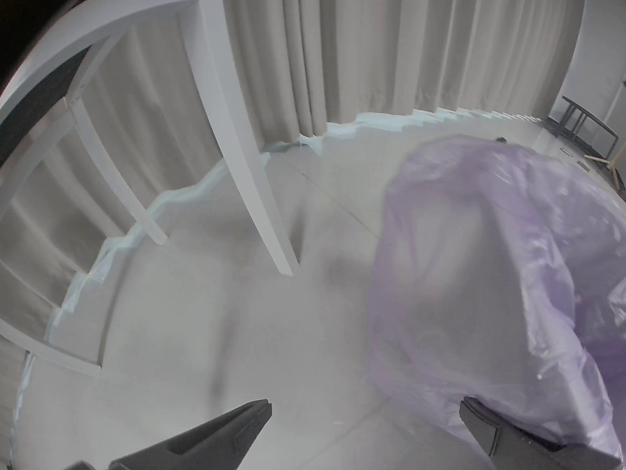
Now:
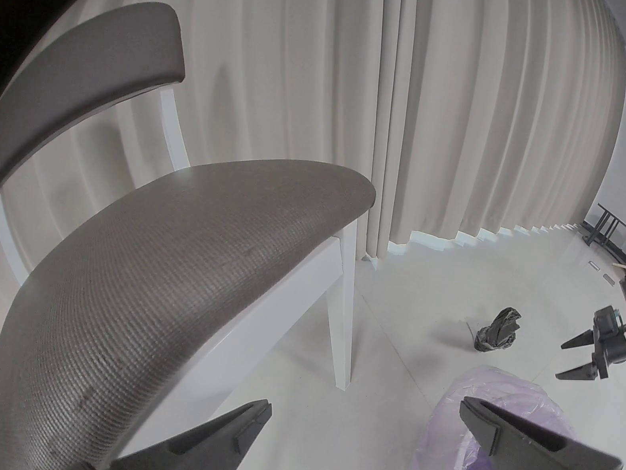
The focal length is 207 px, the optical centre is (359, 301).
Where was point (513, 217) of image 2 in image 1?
[470, 95]
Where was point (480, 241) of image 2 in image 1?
[441, 121]
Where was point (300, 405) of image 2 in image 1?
[237, 311]
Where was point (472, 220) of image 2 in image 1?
[427, 93]
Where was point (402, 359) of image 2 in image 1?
[366, 226]
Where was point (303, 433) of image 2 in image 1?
[245, 347]
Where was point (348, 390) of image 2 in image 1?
[298, 276]
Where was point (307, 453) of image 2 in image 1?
[256, 374]
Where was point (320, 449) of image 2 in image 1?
[272, 363]
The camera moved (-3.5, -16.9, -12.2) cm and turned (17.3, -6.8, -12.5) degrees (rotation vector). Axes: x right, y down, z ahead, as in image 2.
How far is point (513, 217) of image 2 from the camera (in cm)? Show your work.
Same point in image 1: (470, 95)
Lens distortion: too large to triangulate
Estimated depth ~ 105.7 cm
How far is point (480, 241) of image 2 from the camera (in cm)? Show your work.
Same point in image 1: (441, 121)
Lens distortion: too large to triangulate
Estimated depth ~ 101.4 cm
